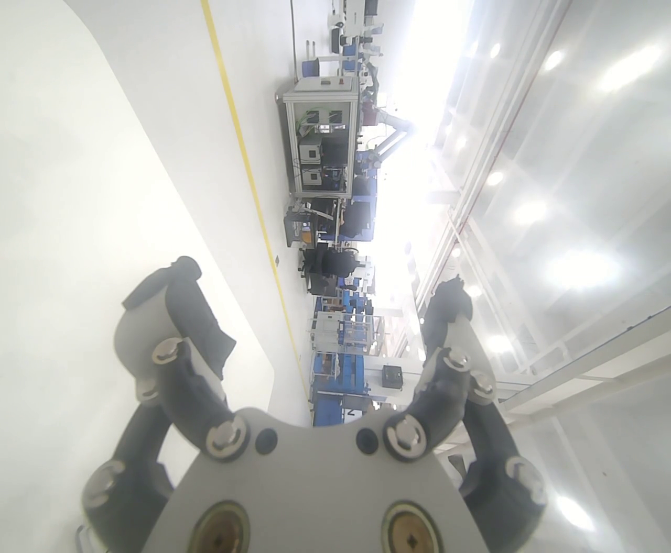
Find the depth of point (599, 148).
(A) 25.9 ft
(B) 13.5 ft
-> (B)
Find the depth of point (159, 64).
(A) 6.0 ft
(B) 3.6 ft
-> (B)
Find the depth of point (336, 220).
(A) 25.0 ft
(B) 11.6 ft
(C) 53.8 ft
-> (B)
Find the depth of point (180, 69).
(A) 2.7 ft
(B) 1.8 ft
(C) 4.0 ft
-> (C)
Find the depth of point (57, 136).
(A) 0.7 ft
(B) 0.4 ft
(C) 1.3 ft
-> (A)
